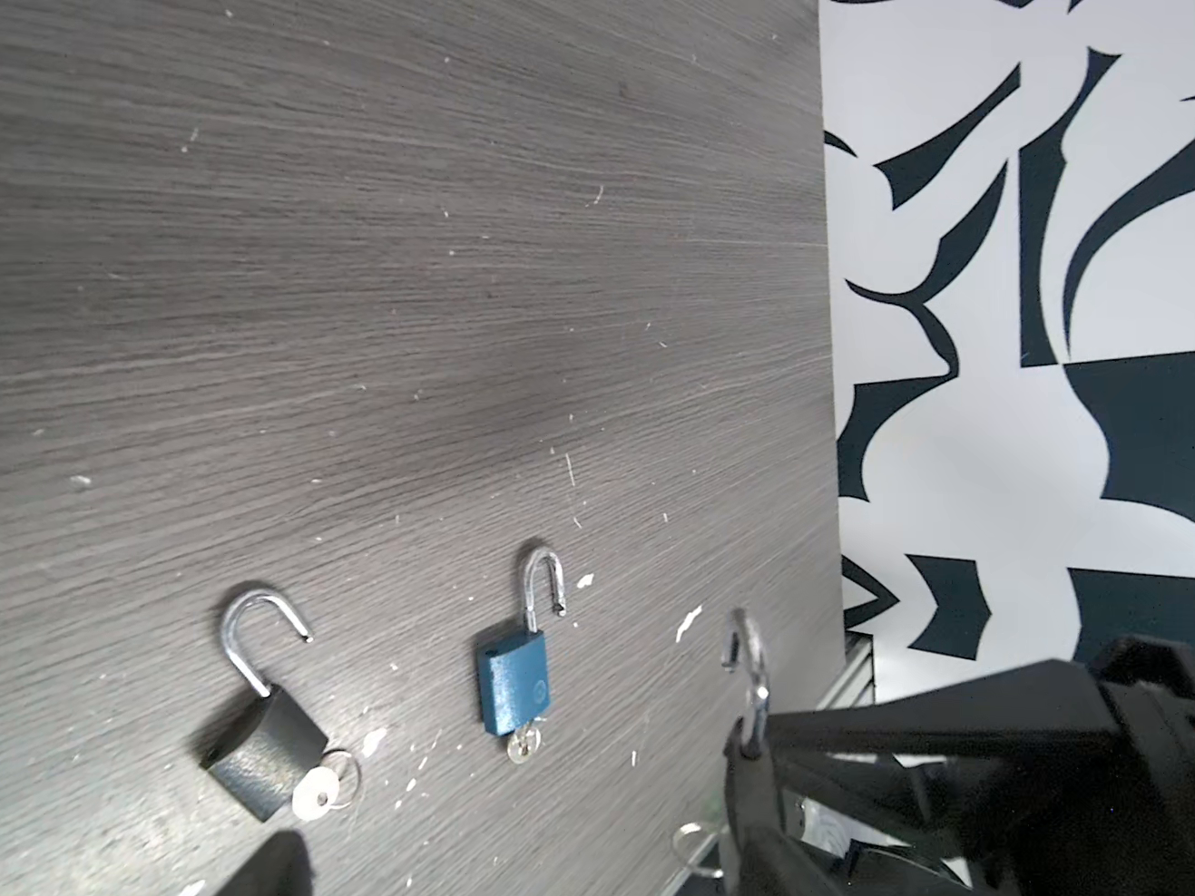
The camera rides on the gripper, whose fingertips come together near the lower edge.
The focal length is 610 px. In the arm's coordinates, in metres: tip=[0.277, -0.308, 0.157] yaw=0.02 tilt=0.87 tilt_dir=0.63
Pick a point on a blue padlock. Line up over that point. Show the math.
Blue padlock: at (511, 659)
Spot straight below the gripper: (200, 688)
Gap right in the image ≈ 0.125 m
Gap up in the image ≈ -0.008 m (as if seen from straight overhead; perspective puts the point's pixel above the landing spot)
Image right, in the arm's axes = (cos(yaw), sin(yaw)) = (cos(0.02), sin(0.02)) = (1.000, 0.020)
Image up, in the arm's axes = (-sin(yaw), cos(yaw)) = (-0.020, 1.000)
Move = gap right × image right + gap up × image up = 0.125 × (1.000, 0.020) + (-0.008) × (-0.020, 1.000) = (0.125, -0.005) m
Target = tip + move = (0.277, -0.308) + (0.125, -0.005) = (0.402, -0.313) m
Distance to move = √(0.125² + (-0.005)²) = 0.125 m
Lined up already (within 0.02 m)? 0.125 ≥ 0.02, so no
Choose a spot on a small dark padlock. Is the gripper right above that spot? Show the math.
Small dark padlock: at (269, 750)
Spot straight below the gripper: (200, 688)
Gap right in the image ≈ 0.018 m
Gap up in the image ≈ -0.020 m
Image right, in the arm's axes = (cos(yaw), sin(yaw)) = (cos(0.02), sin(0.02)) = (1.000, 0.020)
Image up, in the arm's axes = (-sin(yaw), cos(yaw)) = (-0.020, 1.000)
Move = gap right × image right + gap up × image up = 0.018 × (1.000, 0.020) + (-0.020) × (-0.020, 1.000) = (0.018, -0.020) m
Target = tip + move = (0.277, -0.308) + (0.018, -0.020) = (0.295, -0.328) m
Distance to move = √(0.018² + (-0.020)²) = 0.027 m
Lined up (within 0.02 m)? 0.027 ≥ 0.02, so no
